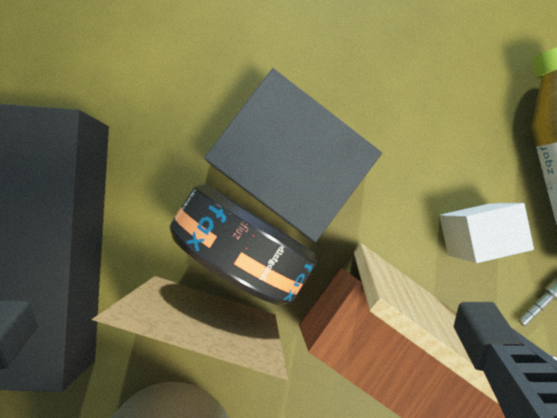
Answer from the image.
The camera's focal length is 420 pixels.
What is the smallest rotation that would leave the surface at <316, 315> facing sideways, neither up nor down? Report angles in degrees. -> 0
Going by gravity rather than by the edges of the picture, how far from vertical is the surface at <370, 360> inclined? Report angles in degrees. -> 90
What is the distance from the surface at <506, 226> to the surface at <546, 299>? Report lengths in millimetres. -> 77
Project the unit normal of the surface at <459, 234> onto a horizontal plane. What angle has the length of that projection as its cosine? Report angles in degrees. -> 0
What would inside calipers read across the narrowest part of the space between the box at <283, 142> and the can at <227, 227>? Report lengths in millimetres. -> 5
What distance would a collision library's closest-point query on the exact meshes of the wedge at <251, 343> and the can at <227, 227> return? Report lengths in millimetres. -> 18
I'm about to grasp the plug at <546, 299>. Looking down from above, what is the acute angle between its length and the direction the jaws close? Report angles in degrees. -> 43
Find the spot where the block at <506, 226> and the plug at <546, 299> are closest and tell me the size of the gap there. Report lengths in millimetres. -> 44
